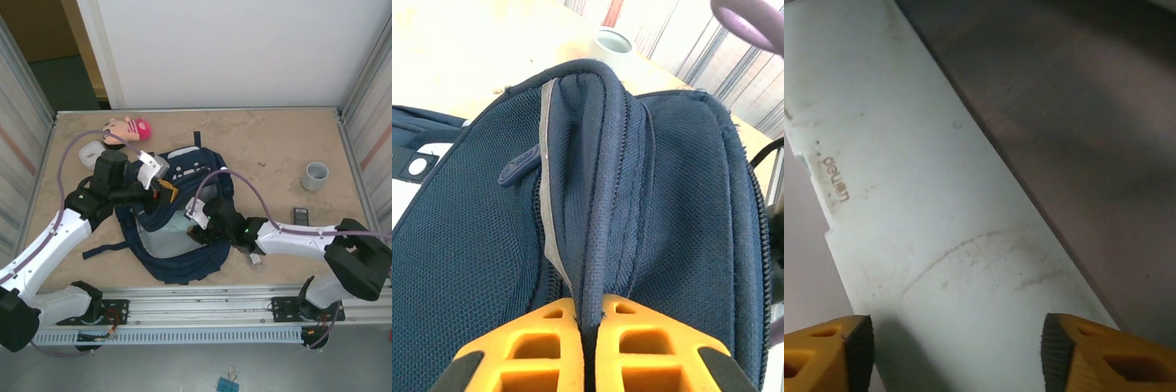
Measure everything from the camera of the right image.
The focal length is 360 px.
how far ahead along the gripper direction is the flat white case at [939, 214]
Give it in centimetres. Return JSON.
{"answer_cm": 2.8}
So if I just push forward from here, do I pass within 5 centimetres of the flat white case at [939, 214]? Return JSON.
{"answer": true}
